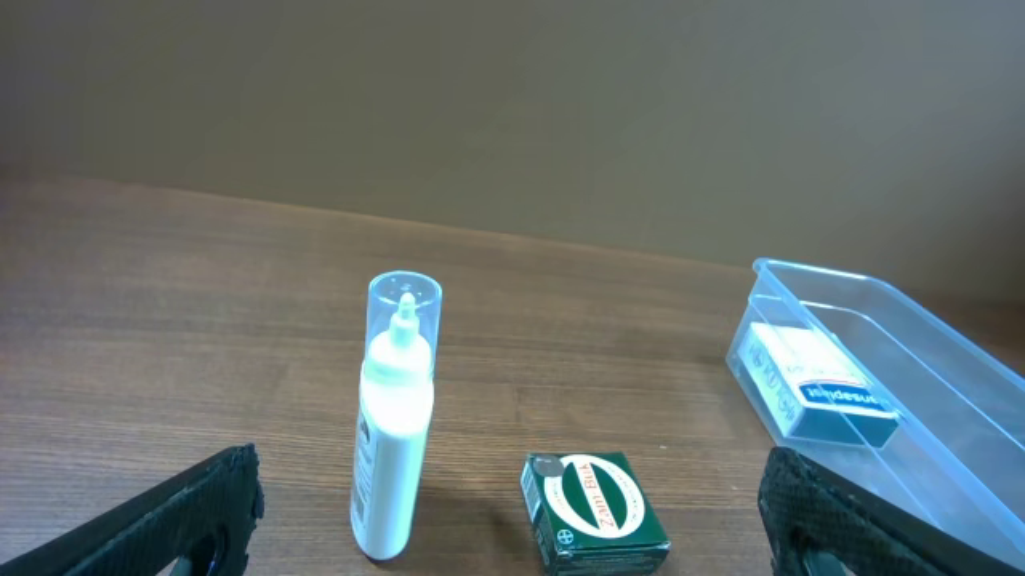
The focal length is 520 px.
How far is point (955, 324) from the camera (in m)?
0.666
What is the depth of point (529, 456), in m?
0.302
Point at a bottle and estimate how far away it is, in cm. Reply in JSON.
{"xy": [404, 303], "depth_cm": 19.4}
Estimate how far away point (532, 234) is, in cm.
63.5
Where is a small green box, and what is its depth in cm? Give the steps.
Location: (599, 533)
Edges: (528, 516), (653, 512)
Apparent size = sqrt((653 - 528)^2 + (516 - 512)^2) = 125 px
Actual size ≈ 6.7 cm
Distance from the camera = focal length * actual size / apparent size = 520 * 6.7 / 125 = 27.9 cm
